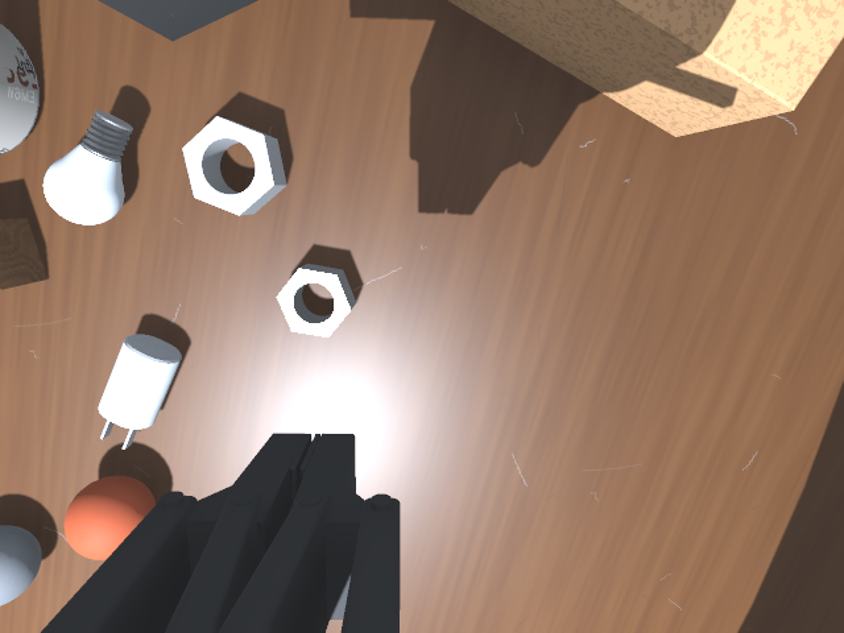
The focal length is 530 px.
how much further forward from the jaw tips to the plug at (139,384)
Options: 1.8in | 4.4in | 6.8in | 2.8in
4.4in
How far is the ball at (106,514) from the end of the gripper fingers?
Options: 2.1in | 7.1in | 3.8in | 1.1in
7.1in
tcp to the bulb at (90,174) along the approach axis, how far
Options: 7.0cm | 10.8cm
10.8cm
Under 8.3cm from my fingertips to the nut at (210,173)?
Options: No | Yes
No
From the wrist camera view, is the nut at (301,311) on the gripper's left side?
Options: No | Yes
Yes
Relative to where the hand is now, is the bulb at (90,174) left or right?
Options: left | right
left
